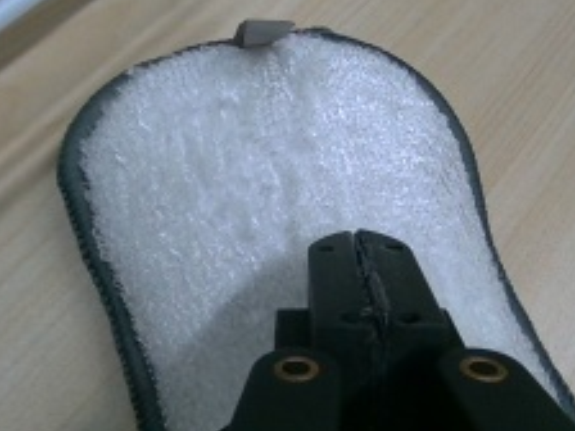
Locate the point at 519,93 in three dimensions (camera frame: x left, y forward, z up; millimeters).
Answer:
(-70, 167, 37)

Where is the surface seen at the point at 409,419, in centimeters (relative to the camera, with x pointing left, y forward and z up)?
(-1.7, 7.7, -2.9)

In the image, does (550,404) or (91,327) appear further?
(91,327)

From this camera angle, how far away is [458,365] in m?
0.070

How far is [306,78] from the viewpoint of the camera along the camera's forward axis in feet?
0.476

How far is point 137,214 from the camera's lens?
0.129 m

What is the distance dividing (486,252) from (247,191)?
0.062m

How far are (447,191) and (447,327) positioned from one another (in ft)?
0.232

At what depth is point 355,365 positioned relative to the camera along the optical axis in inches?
3.03

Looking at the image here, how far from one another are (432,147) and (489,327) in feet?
0.157

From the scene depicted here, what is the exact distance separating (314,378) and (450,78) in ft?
0.405

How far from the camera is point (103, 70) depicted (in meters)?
0.150

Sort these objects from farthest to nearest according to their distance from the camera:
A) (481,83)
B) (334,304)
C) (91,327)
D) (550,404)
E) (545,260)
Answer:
(481,83) → (545,260) → (91,327) → (334,304) → (550,404)

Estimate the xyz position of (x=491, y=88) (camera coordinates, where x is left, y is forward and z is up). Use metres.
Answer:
(-0.061, 0.166, 0.038)

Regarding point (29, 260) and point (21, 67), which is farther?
point (21, 67)

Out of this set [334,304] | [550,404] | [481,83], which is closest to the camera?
[550,404]

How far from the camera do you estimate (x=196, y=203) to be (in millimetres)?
131

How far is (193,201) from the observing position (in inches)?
5.17

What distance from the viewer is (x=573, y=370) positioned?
13.3 cm

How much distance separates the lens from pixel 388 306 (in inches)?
3.17

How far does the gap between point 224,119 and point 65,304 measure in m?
0.057

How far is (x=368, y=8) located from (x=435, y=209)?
7.1 cm

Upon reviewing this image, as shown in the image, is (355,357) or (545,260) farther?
(545,260)
